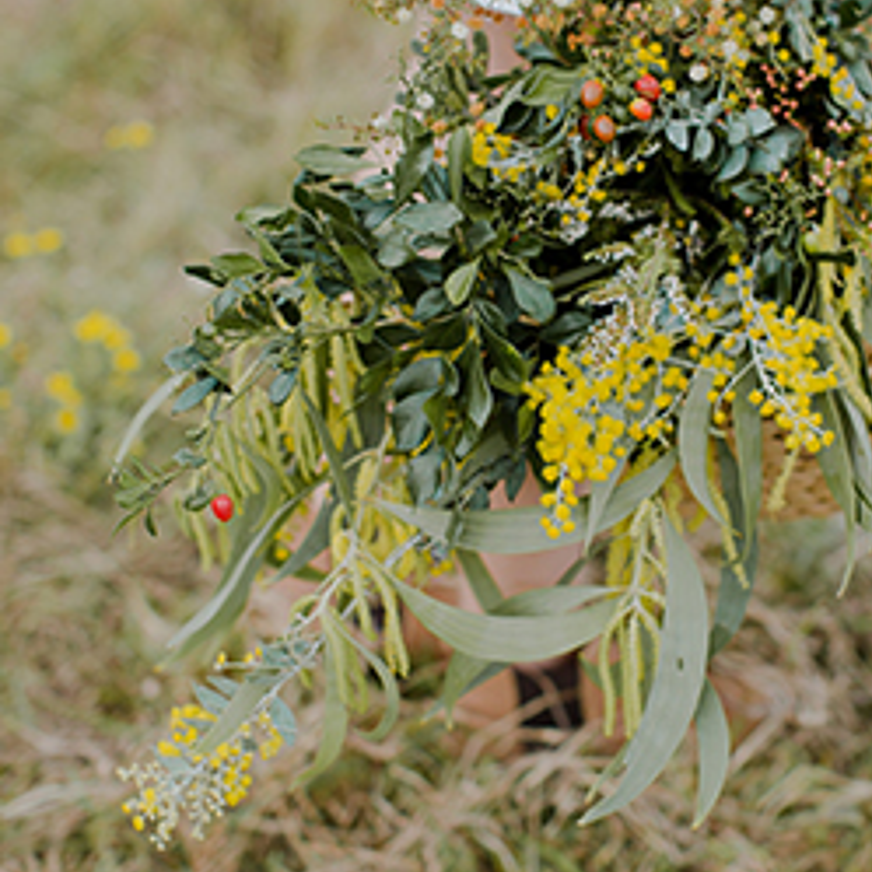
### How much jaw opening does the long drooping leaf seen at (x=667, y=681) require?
Roughly 2.1 centimeters.

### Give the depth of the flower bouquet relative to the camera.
Roughly 69.1 centimeters.

